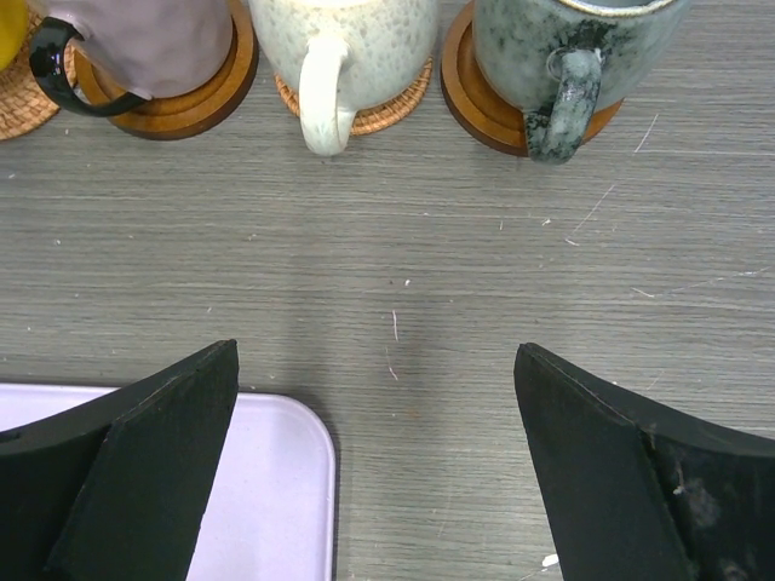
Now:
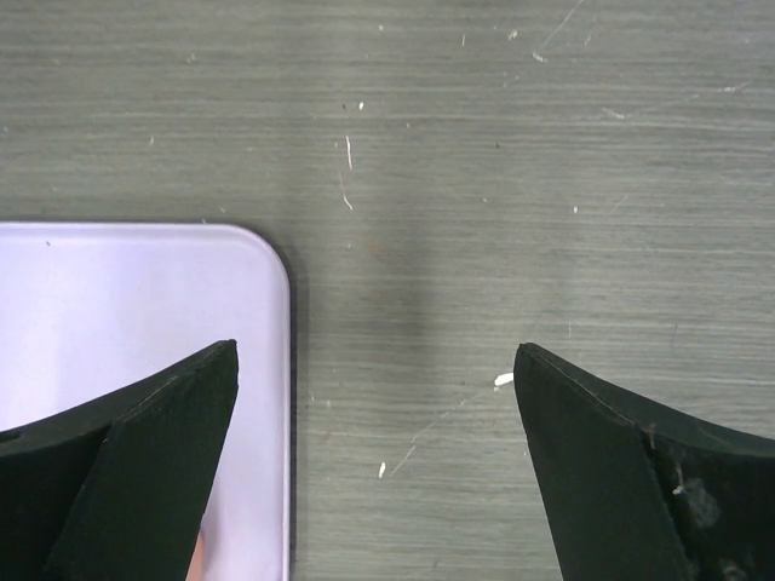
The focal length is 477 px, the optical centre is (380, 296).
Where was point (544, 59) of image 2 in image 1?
[576, 244]
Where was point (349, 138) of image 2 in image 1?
[395, 312]
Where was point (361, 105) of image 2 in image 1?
[407, 282]
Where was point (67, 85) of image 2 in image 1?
[137, 257]
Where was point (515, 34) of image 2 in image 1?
[548, 221]
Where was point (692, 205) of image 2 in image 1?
[728, 381]
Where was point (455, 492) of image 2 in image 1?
out of view
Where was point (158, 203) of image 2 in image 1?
hidden
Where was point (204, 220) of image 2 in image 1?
[253, 386]
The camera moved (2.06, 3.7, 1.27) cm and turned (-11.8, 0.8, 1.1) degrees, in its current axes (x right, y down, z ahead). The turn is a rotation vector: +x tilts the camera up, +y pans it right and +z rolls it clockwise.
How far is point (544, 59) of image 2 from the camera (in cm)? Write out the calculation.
In image 1: (576, 244)
Lens distortion: small
Corrected for the turn = (576, 244) rotated by (11.8, -0.8, -1.1) degrees = (575, 137)
Shift in y = 137 - 59 = 78 px
Pixels from centre = 137 - 296 = -159 px
Depth = (focal length × move down - pixels from centre × move ahead) / shift = (477 × 3.7 - (-159) × 1.27) / 78 = (1764.9 - (-201.93)) / 78 = 1966.83 / 78 = 25.2 cm
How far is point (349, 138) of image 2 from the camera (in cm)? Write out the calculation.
In image 1: (395, 312)
Lens distortion: small
Corrected for the turn = (395, 312) rotated by (11.8, -0.8, -1.1) degrees = (388, 213)
Shift in y = 213 - 138 = 75 px
Pixels from centre = 213 - 296 = -83 px
Depth = (focal length × move down - pixels from centre × move ahead) / shift = (477 × 3.7 - (-83) × 1.27) / 75 = (1764.9 - (-105.41)) / 75 = 1870.31 / 75 = 24.9 cm
